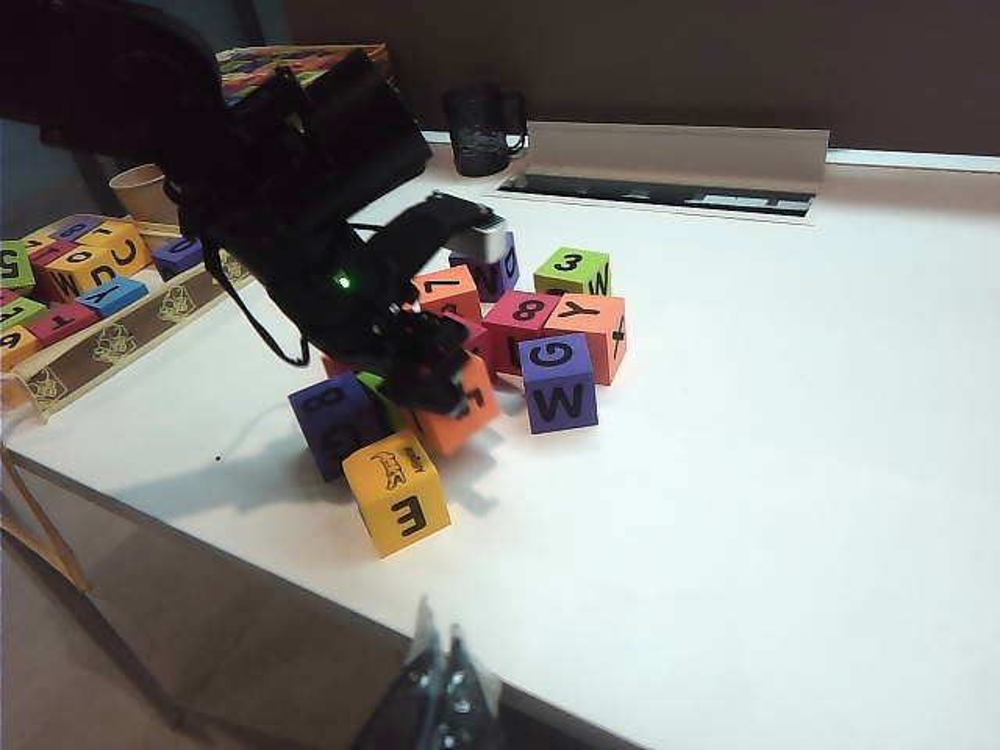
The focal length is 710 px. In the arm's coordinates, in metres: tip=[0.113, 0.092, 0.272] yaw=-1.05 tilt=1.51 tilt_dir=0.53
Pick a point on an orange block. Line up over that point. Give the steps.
Orange block: pixel (439, 430)
Going straight down, the gripper lands: below the picture
Error right in the picture ≈ -0.071 m
Error up in the picture ≈ 0.293 m
Picture right, in the arm's axes = (cos(yaw), sin(yaw)) = (cos(-1.05), sin(-1.05)) = (0.498, -0.867)
Picture up, in the arm's axes = (-sin(yaw), cos(yaw)) = (0.867, 0.498)
Move = error right · picture right + error up · picture up = -0.071 · (0.498, -0.867) + 0.293 · (0.867, 0.498) = (0.219, 0.207) m
Target = tip + move = (0.113, 0.092) + (0.219, 0.207) = (0.332, 0.299) m
Length of the move = √(0.219² + 0.207²) = 0.301 m
Lined up before moving (within 0.02 m)? 0.301 ≥ 0.02, so no
